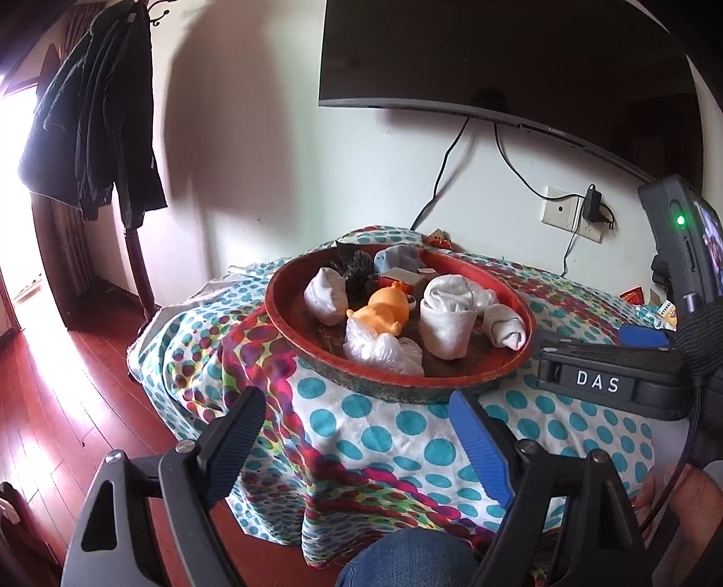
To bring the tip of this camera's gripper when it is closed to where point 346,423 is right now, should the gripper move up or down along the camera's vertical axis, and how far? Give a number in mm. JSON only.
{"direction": "down", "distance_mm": 55}

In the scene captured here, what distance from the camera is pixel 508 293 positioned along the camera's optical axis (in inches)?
13.98

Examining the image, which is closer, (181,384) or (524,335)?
(524,335)

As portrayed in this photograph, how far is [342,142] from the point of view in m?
0.590

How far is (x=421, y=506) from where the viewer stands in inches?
9.89

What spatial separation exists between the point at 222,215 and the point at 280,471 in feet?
2.652

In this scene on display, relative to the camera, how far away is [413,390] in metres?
0.210

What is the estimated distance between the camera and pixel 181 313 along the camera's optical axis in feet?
1.702

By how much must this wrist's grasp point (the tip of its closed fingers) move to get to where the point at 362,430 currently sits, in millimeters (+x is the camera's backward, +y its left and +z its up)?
(-77, -5, -59)

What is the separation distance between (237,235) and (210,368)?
0.646m

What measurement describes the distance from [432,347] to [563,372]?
17.4 centimetres

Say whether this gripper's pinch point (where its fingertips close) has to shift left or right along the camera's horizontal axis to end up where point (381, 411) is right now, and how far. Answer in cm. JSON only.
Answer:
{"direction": "right", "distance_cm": 2.1}

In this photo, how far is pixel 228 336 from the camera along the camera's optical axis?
291 millimetres

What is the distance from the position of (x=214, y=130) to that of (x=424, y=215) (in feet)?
2.357

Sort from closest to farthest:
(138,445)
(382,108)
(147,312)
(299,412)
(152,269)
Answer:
(299,412) → (382,108) → (138,445) → (147,312) → (152,269)

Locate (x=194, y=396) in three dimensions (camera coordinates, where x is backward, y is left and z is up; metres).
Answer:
(-0.345, 0.239, -0.125)

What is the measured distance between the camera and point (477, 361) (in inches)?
10.97

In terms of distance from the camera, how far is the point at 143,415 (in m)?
0.778

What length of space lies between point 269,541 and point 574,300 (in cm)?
92.9

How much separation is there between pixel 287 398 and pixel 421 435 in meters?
0.119

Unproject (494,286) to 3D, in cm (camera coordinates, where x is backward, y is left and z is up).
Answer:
(-38.4, -20.9, 3.8)

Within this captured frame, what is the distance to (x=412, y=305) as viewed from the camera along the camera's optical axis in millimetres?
295

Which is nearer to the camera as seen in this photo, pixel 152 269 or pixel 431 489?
pixel 431 489

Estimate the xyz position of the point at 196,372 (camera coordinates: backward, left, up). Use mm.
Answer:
(-401, 267, -101)

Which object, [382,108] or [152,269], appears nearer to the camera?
[382,108]

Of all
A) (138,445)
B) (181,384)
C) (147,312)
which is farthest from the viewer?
(147,312)

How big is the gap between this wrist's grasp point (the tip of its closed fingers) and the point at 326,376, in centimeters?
11.7
